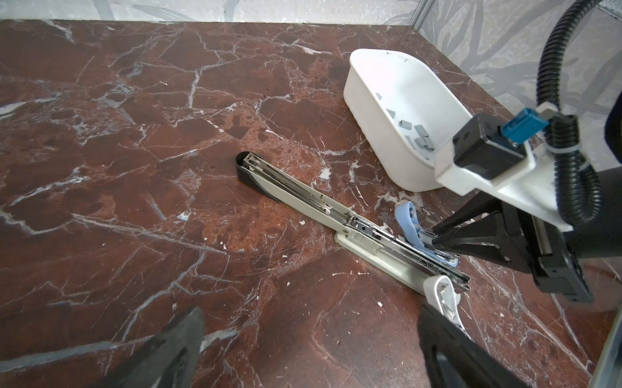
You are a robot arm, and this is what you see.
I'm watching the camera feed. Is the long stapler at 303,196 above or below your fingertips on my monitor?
above
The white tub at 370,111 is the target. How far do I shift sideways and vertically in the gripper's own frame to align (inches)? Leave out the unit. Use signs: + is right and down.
[3.6, -1.7]
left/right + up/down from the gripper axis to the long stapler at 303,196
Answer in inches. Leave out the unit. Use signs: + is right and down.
[-0.2, 0.9]
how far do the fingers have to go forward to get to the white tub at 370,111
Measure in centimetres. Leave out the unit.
27.3
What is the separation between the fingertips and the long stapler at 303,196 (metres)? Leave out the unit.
0.154
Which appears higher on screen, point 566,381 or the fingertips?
the fingertips
